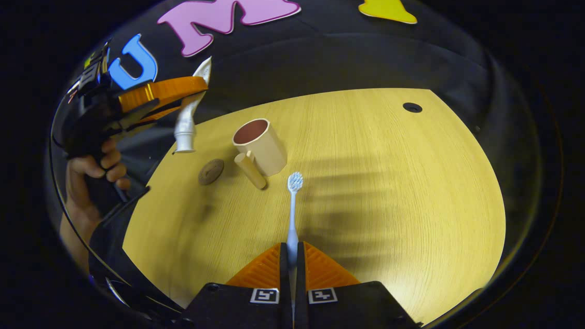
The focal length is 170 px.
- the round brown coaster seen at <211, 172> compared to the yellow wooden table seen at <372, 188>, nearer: yellow wooden table
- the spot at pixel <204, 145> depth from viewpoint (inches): 21
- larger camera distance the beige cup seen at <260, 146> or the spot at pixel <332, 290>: beige cup seen at <260, 146>
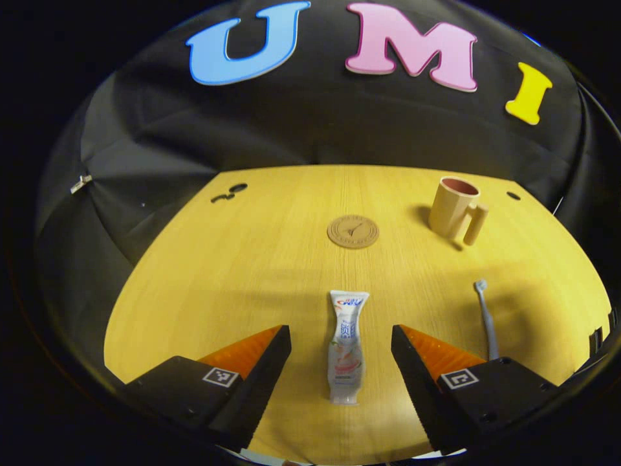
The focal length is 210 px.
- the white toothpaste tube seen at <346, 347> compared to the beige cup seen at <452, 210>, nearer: white toothpaste tube
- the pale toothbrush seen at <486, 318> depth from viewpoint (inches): 7
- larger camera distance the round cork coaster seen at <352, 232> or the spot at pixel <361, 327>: round cork coaster seen at <352, 232>
